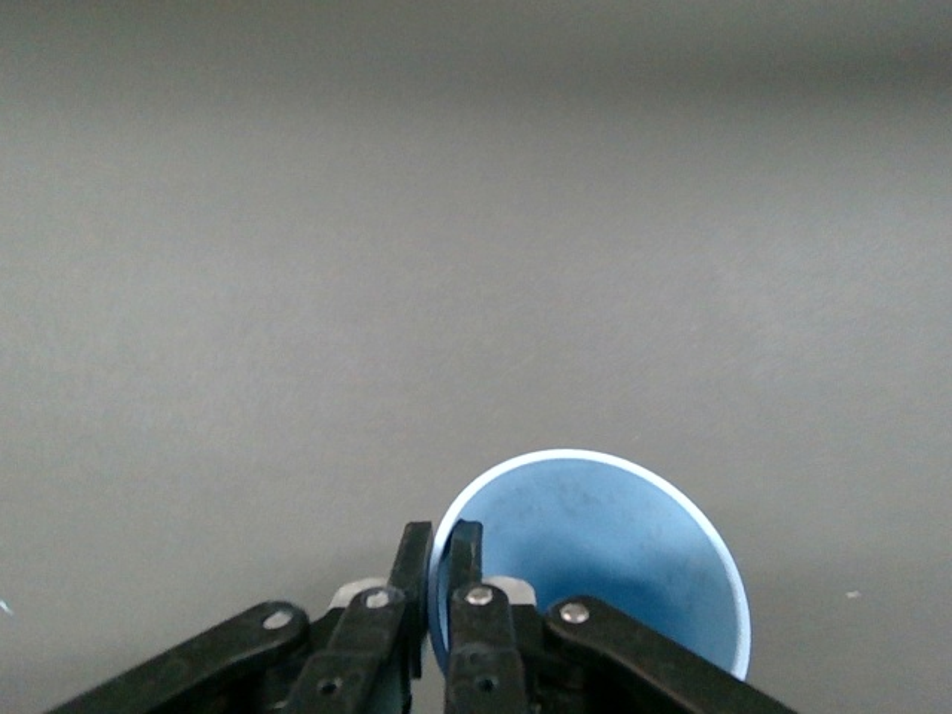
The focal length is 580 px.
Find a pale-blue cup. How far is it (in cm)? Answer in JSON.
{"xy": [576, 521], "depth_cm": 18.1}
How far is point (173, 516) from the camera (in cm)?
30.0
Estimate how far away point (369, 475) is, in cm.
30.9
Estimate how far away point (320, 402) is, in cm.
31.4
